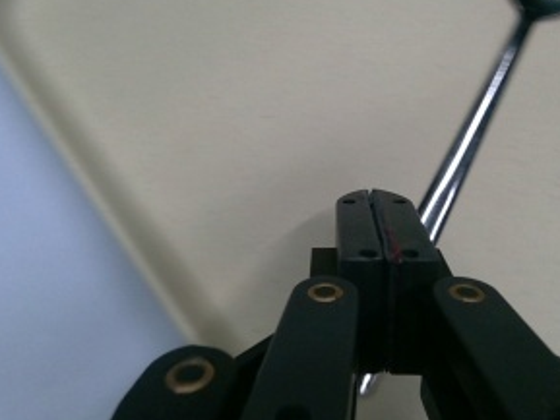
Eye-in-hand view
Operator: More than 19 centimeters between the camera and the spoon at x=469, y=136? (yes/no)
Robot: No
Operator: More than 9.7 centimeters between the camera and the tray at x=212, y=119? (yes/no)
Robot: Yes
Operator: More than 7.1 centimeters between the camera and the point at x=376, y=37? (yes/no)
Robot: Yes
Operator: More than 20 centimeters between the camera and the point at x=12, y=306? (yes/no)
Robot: No
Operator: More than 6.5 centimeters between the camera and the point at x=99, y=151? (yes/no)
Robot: Yes
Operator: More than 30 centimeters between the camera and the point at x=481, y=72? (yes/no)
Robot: No
